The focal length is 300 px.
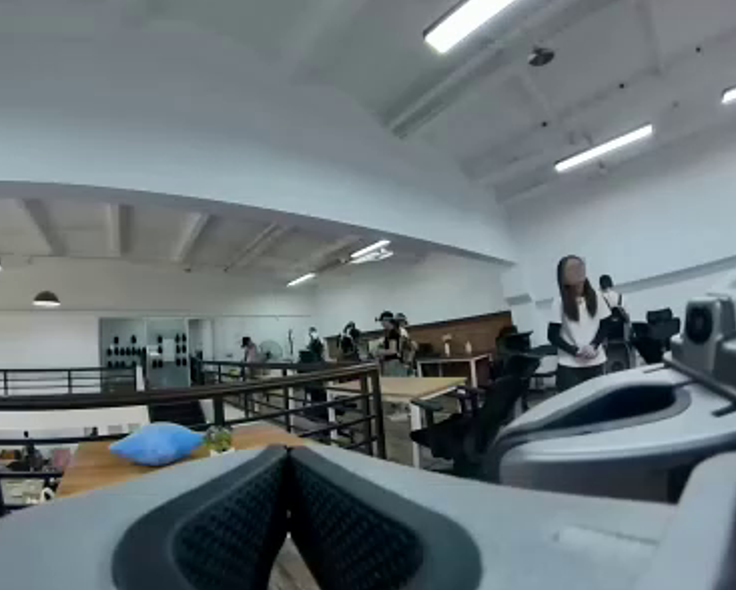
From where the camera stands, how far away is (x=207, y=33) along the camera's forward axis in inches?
76.96

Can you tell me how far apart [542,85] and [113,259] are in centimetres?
774.2

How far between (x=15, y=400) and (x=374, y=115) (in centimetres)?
397.3

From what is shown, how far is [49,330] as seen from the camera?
398.1 cm

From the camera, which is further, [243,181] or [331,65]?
[331,65]

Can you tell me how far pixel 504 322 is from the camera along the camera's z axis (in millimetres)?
5493

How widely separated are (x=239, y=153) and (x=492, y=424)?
100.29 inches

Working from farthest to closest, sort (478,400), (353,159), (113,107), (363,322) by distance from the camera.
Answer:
(363,322)
(353,159)
(478,400)
(113,107)

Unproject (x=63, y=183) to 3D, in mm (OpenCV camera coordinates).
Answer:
(-1637, -652, 1094)

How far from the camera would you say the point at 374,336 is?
260.35 inches

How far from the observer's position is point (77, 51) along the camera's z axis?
1.18m

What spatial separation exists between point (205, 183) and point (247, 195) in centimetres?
30.4

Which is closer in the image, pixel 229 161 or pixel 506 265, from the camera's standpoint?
pixel 229 161

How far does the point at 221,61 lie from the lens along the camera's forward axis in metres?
2.02

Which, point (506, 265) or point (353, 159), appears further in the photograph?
point (506, 265)

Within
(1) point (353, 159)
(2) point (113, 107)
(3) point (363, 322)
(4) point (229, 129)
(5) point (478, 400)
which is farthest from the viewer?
(3) point (363, 322)

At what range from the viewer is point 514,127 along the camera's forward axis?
12.053 ft

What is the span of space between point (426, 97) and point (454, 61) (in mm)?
466

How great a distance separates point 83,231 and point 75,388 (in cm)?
343.0

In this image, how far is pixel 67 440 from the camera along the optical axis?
97.2 centimetres

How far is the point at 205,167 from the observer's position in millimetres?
1755

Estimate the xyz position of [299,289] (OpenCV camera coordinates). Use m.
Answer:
(-1.465, -0.113, 6.487)

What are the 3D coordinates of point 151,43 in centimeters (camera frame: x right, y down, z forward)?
(-157.2, -205.2, 159.3)
